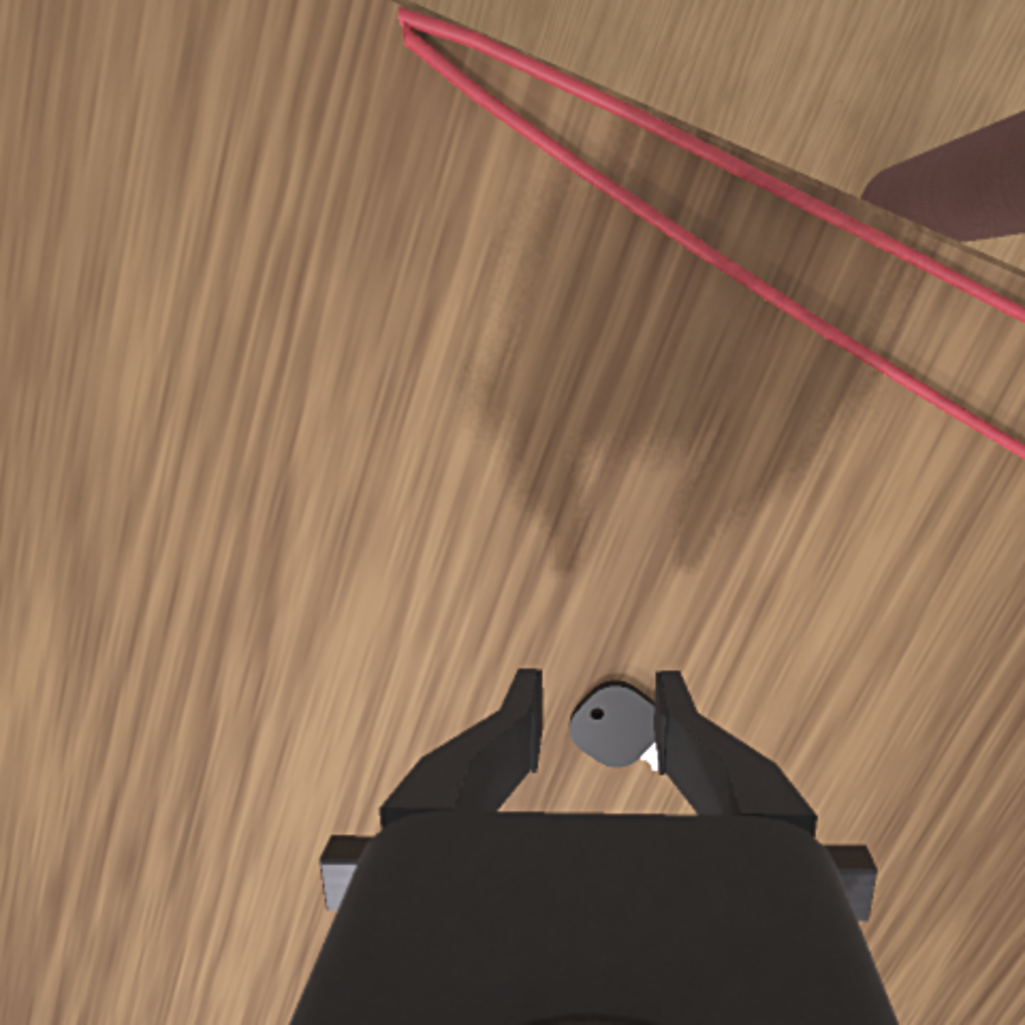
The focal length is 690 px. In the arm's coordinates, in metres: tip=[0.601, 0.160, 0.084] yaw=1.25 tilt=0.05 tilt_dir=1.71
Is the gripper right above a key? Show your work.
Key: pixel (616, 724)
Spot straight below the gripper: (594, 628)
Error right in the image ~ 0.007 m
Error up in the image ~ -0.029 m
Image right, in the arm's axes = (cos(yaw), sin(yaw)) = (cos(1.25), sin(1.25)) = (0.315, 0.949)
Image up, in the arm's axes = (-sin(yaw), cos(yaw)) = (-0.949, 0.315)
Move = error right * image right + error up * image up = 0.007 * (0.315, 0.949) + (-0.029) * (-0.949, 0.315) = (0.030, -0.002) m
Target = tip + move = (0.601, 0.160) + (0.030, -0.002) = (0.631, 0.158) m
Length of the move = sqrt(0.030**2 + (-0.002)**2) = 0.030 m
Lined up (within 0.02 m)? 0.030 >= 0.02, so no
